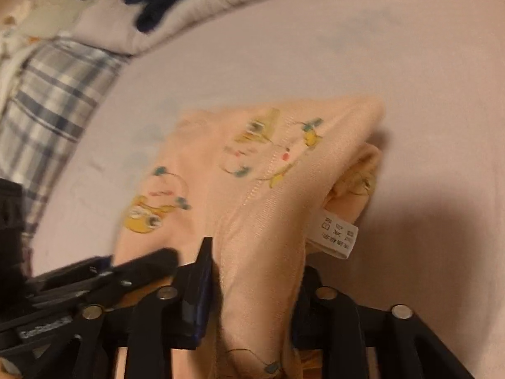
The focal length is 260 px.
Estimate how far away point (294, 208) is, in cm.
9.5
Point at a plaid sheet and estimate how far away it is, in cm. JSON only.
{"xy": [51, 95], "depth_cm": 49.3}
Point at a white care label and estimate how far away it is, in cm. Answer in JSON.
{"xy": [337, 234], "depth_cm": 11.1}
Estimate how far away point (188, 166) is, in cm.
18.9
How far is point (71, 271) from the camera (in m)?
0.170
